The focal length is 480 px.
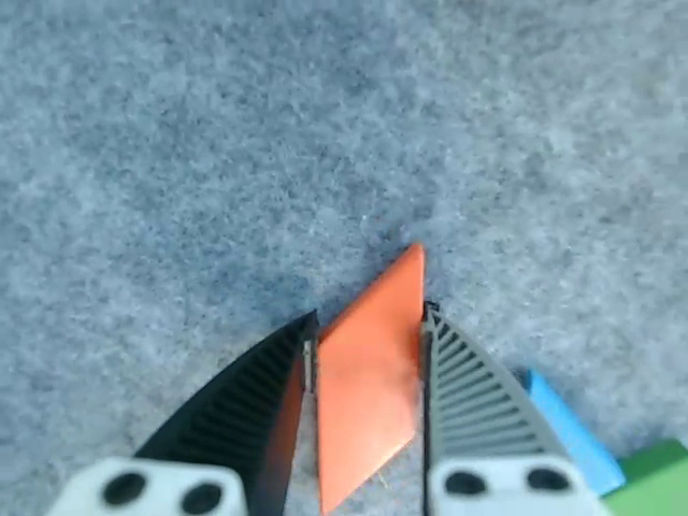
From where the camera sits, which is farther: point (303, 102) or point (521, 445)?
point (303, 102)

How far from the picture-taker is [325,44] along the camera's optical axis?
10.5cm

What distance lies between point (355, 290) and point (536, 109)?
0.058 m

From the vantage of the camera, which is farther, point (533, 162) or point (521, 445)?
point (533, 162)

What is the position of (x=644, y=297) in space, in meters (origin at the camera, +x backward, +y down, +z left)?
(-0.118, 0.009, -0.073)

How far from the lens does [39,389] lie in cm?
12.7

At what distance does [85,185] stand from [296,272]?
0.053 metres

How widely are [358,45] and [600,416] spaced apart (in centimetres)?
11.0

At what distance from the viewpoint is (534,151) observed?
0.361 ft

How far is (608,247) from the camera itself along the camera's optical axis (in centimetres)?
11.5

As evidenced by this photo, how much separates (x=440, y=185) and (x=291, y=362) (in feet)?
0.172

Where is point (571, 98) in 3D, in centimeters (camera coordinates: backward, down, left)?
(-10.7, -3.5, -5.0)

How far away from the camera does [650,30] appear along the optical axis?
0.104m

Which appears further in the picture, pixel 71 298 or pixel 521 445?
pixel 71 298

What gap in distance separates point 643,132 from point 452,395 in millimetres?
74

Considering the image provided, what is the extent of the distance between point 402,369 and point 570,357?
4.3 cm

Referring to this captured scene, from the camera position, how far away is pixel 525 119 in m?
0.108

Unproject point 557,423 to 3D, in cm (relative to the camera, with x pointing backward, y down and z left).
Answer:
(-11.7, 3.9, -5.1)

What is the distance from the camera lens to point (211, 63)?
0.106 m

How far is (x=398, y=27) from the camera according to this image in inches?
4.09

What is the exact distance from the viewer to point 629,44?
0.105 m
